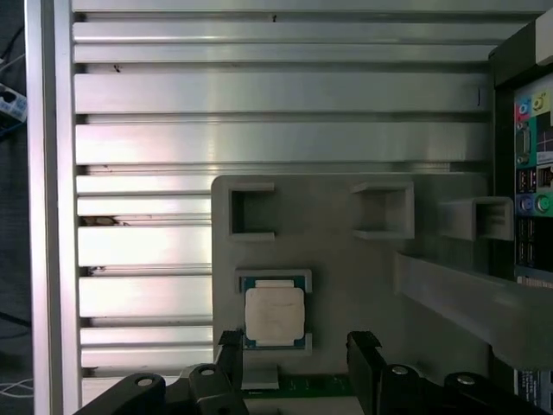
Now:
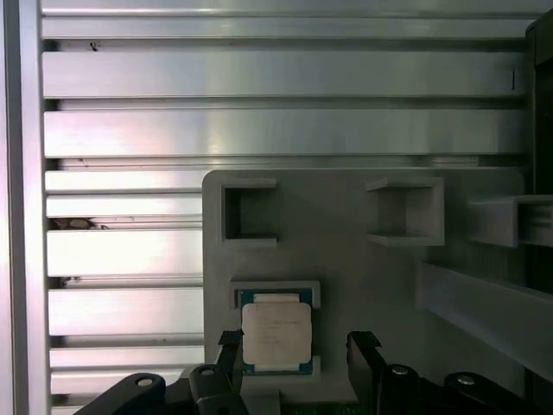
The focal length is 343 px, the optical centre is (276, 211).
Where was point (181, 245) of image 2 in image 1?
[192, 240]
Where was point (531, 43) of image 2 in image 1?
[491, 67]
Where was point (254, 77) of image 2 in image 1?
[255, 95]
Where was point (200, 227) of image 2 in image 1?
[209, 224]
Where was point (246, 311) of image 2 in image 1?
[249, 295]
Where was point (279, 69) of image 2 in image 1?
[276, 88]
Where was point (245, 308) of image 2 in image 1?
[248, 292]
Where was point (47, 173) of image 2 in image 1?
[77, 177]
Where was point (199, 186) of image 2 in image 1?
[208, 188]
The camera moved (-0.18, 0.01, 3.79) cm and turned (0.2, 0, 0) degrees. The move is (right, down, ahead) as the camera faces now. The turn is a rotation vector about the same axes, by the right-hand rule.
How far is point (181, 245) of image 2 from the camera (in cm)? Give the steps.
Match in image 1: (192, 240)
Lens distortion: small
Without the rotation = (192, 240) rotated by (-0.2, 0, 0) degrees = (192, 241)
Disparity in x = 192 - 181 = 11 px
Pixels from centre = 192 - 276 = -84 px
Depth = (focal length · move right - pixels from centre · move ahead) / disparity = (343 · (-0.18) - (-84) · 3.79) / 11 = (-61.74 - (-318.36)) / 11 = 256.62 / 11 = 23.3 cm
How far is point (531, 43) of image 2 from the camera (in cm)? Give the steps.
Match in image 1: (491, 67)
Lens distortion: small
Without the rotation = (491, 67) rotated by (-0.2, 0, 0) degrees = (491, 68)
Disparity in x = 491 - 531 = -40 px
Pixels from centre = 491 - 276 = 215 px
Depth = (focal length · move right - pixels from centre · move ahead) / disparity = (343 · (-0.18) - 215 · 3.79) / (-40) = (-61.74 - 814.85) / (-40) = -876.59 / (-40) = 21.9 cm
